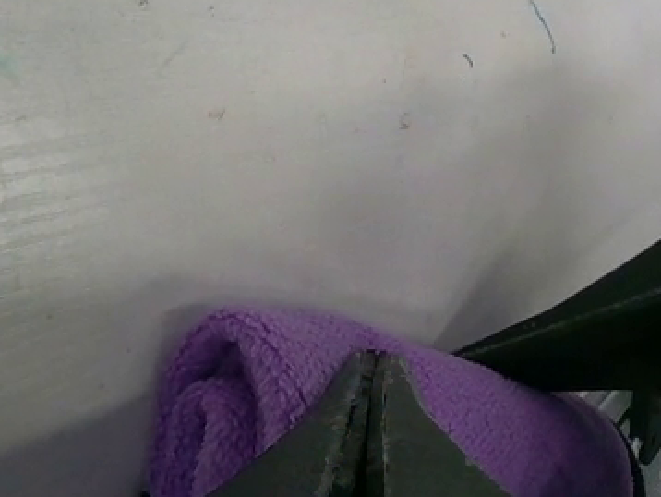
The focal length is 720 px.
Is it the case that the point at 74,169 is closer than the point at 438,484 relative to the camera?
No

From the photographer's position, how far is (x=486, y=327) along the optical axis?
0.228 metres

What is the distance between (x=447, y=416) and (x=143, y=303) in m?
0.064

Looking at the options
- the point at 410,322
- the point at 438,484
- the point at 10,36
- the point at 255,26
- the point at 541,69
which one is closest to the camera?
the point at 438,484

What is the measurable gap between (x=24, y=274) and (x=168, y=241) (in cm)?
2.6

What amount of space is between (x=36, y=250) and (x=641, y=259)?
13.6cm

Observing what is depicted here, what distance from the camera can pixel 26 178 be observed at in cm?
11.1

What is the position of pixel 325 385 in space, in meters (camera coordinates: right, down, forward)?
(-0.001, 0.023, 0.125)

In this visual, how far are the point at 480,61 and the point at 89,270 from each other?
12.2cm

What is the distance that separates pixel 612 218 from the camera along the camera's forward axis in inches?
11.68

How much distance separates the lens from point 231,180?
140 mm

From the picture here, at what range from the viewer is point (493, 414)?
15.7 cm

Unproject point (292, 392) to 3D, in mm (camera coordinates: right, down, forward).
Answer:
(-6, 24, 120)

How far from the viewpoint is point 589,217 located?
276 millimetres

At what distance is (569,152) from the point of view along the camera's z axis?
25.1cm

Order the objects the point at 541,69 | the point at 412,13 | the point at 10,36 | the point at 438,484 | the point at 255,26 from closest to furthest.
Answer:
1. the point at 438,484
2. the point at 10,36
3. the point at 255,26
4. the point at 412,13
5. the point at 541,69

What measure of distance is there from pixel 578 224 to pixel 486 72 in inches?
3.77

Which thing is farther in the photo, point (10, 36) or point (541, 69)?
point (541, 69)

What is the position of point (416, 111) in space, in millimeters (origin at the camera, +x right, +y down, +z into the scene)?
(22, -34, 179)

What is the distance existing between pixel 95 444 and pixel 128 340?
0.060ft

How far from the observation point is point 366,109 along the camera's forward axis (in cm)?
16.5

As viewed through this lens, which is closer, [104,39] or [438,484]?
[438,484]

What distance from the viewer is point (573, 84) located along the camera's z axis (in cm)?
24.3
